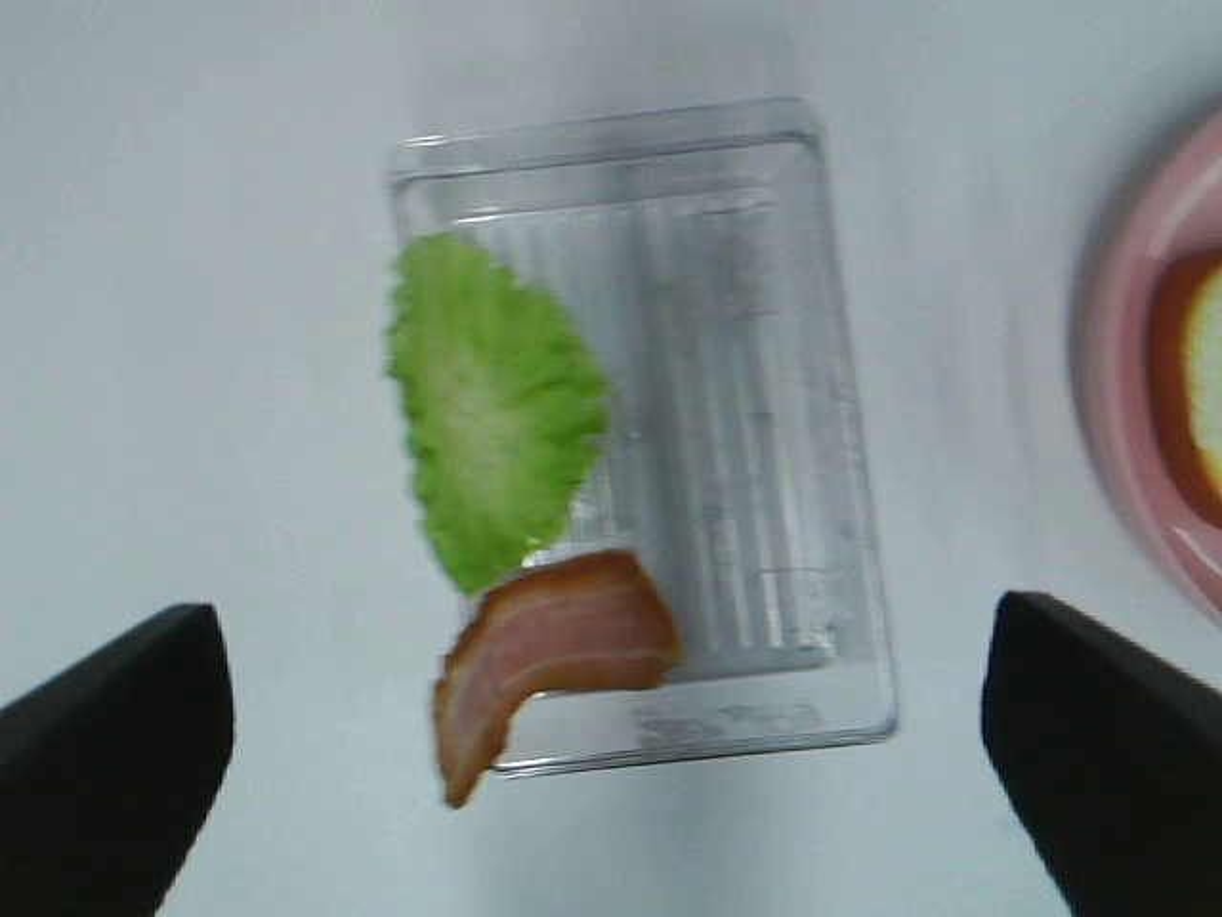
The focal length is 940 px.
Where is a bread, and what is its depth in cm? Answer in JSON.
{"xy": [1186, 316], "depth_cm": 31.4}
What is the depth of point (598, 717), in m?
0.343
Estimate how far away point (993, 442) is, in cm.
33.9
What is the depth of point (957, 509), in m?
0.340
